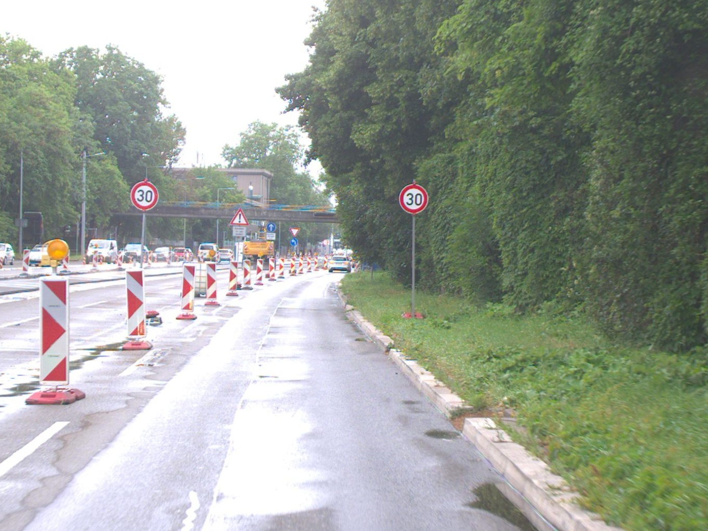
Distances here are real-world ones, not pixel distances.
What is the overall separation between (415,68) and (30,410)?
39.2 metres

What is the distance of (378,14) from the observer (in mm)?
47822

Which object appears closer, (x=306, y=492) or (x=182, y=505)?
(x=182, y=505)

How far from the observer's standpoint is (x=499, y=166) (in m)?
42.8

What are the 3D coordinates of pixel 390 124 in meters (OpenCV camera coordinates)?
(1.14, -4.35, 55.39)

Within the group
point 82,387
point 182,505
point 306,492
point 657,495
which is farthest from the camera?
point 82,387

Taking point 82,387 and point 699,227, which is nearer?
point 82,387

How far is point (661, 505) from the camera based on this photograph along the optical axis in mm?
9335

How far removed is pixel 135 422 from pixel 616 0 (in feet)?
26.1

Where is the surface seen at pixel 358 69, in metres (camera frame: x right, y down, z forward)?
(0.14, -6.28, 57.75)

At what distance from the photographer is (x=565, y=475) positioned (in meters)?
11.4

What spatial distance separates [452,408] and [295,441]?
11.5 feet

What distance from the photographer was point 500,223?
41036 millimetres

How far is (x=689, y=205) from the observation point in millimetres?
22895

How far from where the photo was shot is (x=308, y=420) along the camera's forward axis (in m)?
16.3

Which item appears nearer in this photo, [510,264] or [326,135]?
[510,264]

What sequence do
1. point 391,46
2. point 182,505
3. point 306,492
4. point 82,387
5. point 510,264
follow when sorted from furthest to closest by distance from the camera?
1. point 391,46
2. point 510,264
3. point 82,387
4. point 306,492
5. point 182,505

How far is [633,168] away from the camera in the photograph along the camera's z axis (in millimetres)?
21267

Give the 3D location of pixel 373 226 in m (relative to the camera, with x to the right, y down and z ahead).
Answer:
(0.79, -1.56, 73.11)

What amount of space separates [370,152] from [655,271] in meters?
38.9

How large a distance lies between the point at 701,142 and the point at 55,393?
308 inches

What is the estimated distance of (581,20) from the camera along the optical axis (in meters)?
21.8

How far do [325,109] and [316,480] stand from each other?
172 ft
